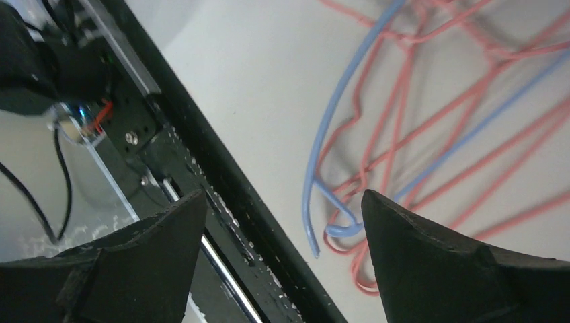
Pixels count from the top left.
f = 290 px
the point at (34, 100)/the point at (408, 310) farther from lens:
the point at (34, 100)
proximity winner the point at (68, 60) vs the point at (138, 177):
the point at (68, 60)
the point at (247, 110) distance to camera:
292 millimeters
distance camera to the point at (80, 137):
372 millimeters
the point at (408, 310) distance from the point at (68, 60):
357 millimeters
